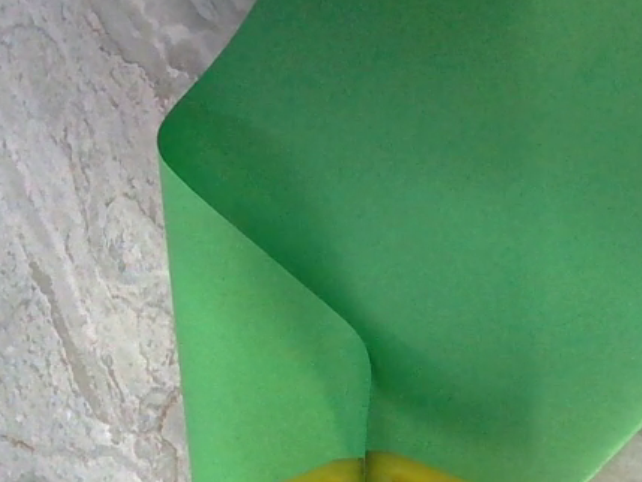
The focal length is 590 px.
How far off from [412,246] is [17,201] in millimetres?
115

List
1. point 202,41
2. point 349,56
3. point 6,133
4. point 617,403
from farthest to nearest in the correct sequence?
point 6,133 → point 202,41 → point 349,56 → point 617,403

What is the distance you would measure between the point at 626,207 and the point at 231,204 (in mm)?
72

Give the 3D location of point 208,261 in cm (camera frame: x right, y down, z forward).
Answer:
(-2.3, 0.4, 12.2)

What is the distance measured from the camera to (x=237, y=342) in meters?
0.117

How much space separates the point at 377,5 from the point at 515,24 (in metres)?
0.024

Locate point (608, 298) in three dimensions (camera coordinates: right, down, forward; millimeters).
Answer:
(41, 8, 80)

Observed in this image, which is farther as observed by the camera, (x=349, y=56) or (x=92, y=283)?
(x=92, y=283)

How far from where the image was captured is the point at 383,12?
0.099 meters

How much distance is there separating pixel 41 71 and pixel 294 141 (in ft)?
0.273

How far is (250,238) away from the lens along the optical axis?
0.379 feet

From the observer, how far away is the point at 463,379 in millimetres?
92

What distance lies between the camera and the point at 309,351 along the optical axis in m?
0.108

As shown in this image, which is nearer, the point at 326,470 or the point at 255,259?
the point at 326,470

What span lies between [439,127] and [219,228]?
0.163 feet

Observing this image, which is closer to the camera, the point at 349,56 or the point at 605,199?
the point at 605,199

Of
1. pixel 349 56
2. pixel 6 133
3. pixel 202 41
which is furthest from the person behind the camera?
pixel 6 133

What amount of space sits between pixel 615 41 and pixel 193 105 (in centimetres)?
8.0

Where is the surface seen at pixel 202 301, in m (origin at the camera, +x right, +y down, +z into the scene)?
(-0.024, 0.013, 0.122)

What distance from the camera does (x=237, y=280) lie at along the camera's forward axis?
11.7cm

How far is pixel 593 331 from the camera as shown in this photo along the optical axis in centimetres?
8.1

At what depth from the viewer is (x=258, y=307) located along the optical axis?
115 mm

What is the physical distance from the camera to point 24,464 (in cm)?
15.9
